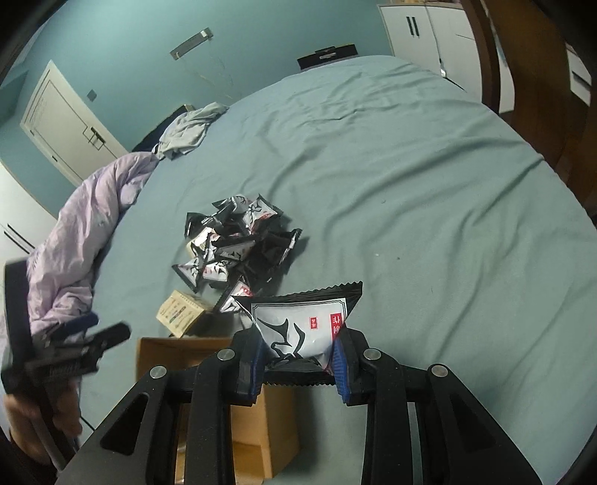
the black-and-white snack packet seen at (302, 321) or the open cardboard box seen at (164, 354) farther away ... open cardboard box
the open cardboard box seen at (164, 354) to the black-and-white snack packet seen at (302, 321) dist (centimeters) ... 27
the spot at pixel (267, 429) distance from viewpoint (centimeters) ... 14
